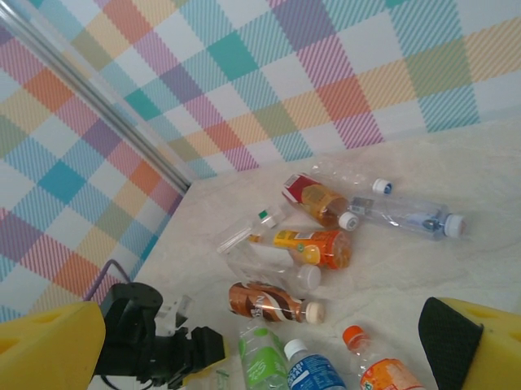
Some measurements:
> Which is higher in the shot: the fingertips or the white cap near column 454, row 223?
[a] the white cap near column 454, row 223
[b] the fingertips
a
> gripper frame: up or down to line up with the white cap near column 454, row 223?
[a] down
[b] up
a
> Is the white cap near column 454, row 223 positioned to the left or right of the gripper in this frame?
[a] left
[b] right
b
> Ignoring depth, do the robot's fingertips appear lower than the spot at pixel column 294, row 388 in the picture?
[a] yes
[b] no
b
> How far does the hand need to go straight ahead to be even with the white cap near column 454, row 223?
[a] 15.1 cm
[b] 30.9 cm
b
